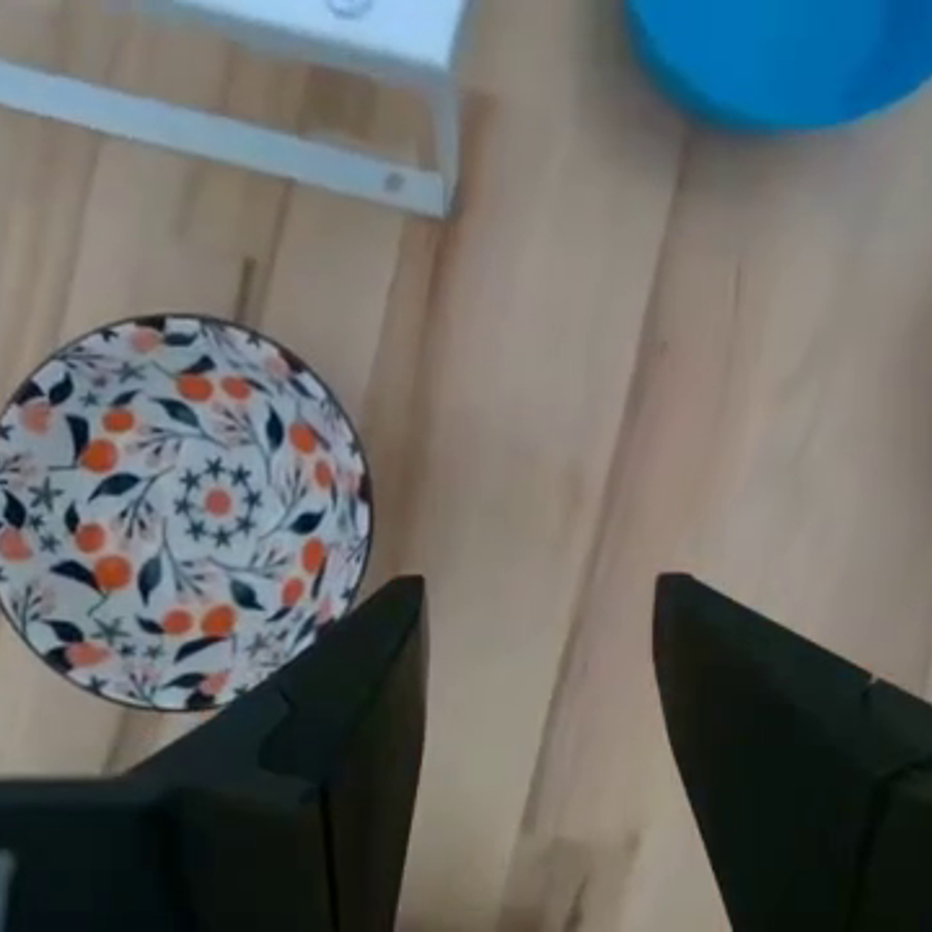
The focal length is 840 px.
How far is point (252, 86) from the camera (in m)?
0.30
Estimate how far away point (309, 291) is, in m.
0.30
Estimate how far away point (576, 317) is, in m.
0.31
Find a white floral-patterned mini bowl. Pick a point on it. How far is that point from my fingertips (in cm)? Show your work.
Where the fingertips would meet: pixel (547, 620), depth ≈ 11.0 cm
White floral-patterned mini bowl: pixel (172, 500), depth ≈ 29.9 cm
Forward = object depth - fingertip depth = 29.9 - 11.0 = 18.9 cm
Right of the fingertips ≈ -11.7 cm
Down from the fingertips ≈ -0.9 cm
Distance = √(forward² + right² + down²) = √(18.9² + (-11.7)² + (-0.9)²) = 22.2 cm
